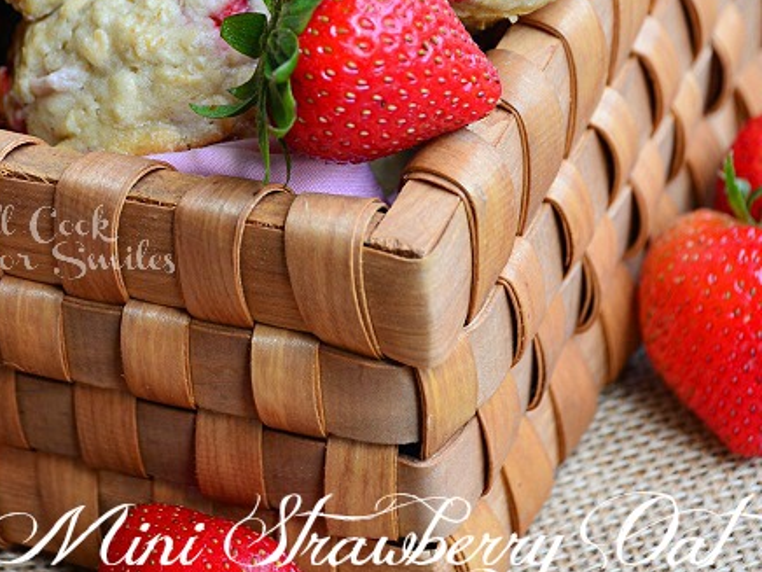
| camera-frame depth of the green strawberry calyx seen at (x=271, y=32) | 311 mm |
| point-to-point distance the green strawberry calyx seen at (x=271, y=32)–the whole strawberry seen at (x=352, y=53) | 13 mm |
